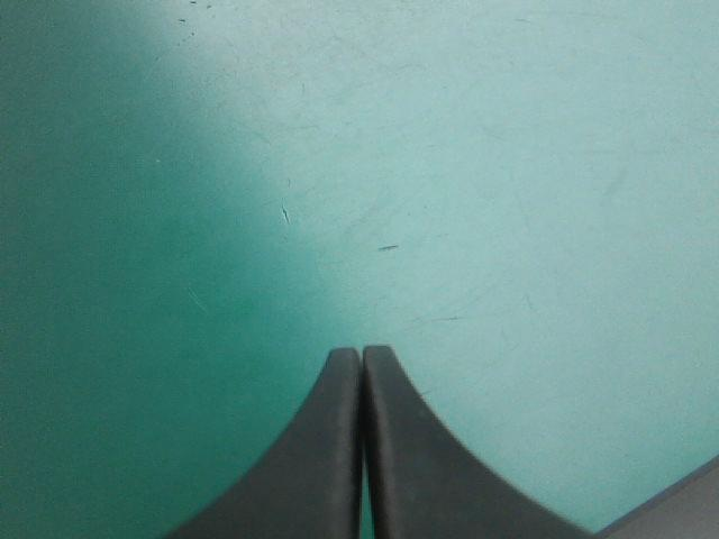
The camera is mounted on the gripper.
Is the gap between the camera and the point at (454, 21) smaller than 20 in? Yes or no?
Yes

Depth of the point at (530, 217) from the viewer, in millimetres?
235

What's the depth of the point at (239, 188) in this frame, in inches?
10.3

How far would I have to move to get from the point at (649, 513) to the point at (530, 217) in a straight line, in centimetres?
11.5

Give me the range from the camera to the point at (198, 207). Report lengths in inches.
10.3

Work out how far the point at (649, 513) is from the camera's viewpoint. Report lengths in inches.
7.4

